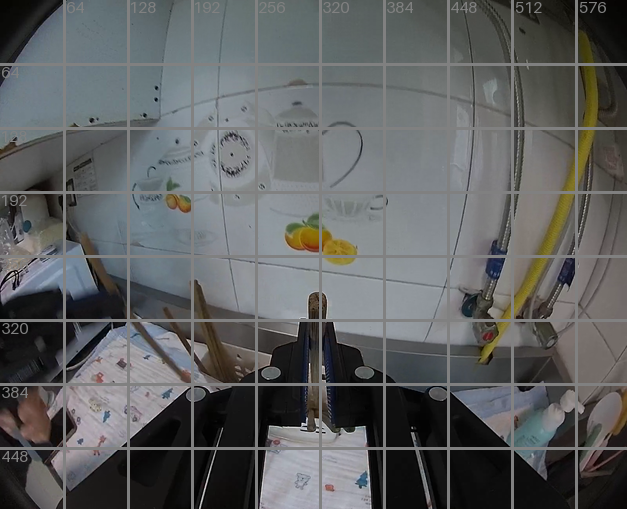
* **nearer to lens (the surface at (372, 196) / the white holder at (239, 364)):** the surface at (372, 196)
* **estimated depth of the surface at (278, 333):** 0.388 meters
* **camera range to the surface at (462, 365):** 0.330 meters
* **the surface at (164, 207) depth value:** 0.361 meters
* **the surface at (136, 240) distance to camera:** 0.423 meters
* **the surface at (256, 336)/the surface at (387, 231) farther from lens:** the surface at (256, 336)
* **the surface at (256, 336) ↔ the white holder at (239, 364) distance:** 0.083 meters
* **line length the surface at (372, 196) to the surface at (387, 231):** 0.048 meters
